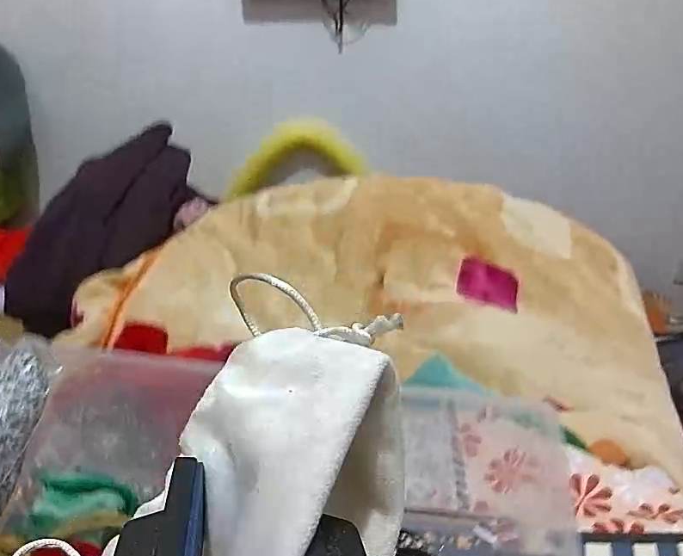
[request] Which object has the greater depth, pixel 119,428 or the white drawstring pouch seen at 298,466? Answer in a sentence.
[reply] It would be pixel 119,428.
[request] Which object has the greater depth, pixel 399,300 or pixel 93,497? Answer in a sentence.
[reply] It would be pixel 399,300.
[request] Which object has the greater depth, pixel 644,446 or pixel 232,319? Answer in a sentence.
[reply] It would be pixel 232,319.
